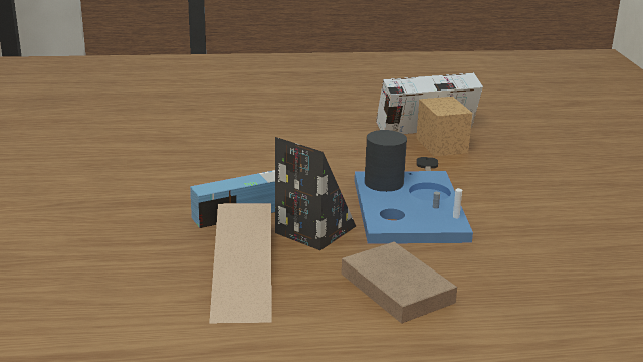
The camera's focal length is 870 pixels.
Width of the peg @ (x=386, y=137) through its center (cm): 4.7 cm
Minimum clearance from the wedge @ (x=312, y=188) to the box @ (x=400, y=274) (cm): 5.0 cm
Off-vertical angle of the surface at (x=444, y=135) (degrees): 0°
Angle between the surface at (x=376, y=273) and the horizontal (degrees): 0°
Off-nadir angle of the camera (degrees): 64°
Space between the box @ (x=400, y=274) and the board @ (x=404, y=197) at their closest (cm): 2.9 cm
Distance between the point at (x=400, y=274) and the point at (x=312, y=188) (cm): 12.8 cm
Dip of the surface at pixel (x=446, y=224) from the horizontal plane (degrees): 0°
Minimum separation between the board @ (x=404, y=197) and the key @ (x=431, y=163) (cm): 0.4 cm
